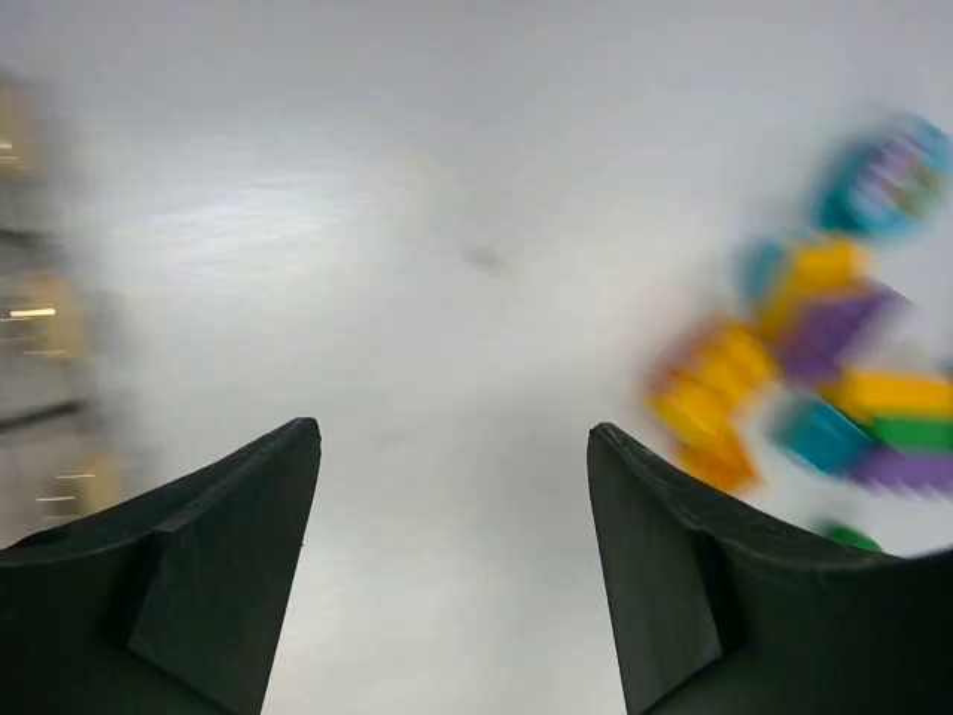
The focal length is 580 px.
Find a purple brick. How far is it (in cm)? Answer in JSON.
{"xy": [812, 353], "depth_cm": 27.3}
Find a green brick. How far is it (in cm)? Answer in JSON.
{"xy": [915, 435], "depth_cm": 30.2}
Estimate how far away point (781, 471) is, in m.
0.329
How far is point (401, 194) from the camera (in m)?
0.292
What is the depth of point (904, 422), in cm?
30.0
